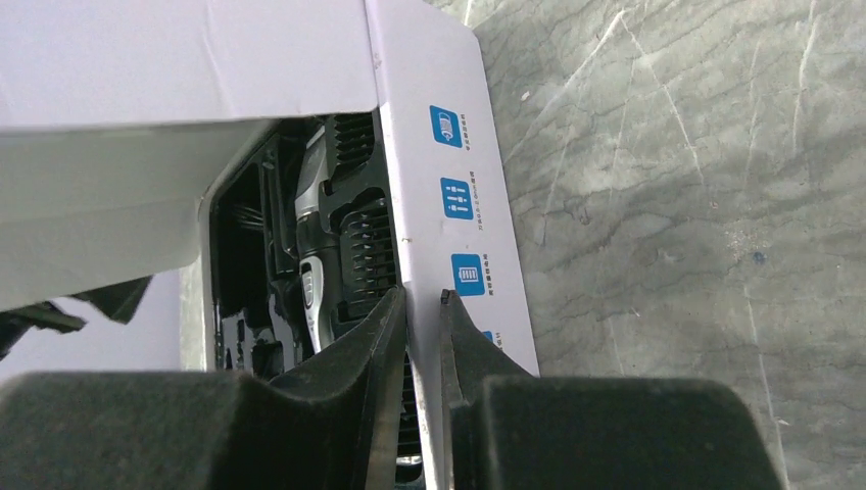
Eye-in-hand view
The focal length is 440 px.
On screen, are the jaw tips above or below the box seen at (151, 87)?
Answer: below
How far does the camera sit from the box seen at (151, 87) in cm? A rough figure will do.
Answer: 11
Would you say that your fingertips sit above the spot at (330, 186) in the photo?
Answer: no
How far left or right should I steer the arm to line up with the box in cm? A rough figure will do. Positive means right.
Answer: -7
